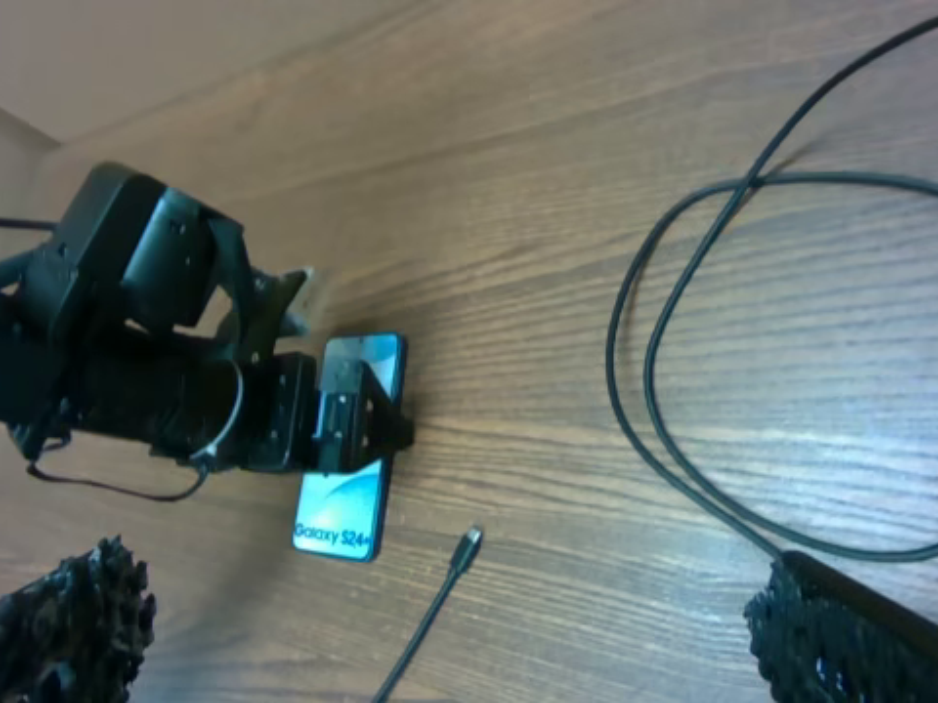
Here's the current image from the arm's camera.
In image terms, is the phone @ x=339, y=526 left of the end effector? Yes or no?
Yes

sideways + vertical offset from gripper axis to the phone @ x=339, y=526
Move 8.5 cm to the left and 21.7 cm down.

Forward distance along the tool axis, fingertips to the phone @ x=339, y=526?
I'd say 26.9 cm.

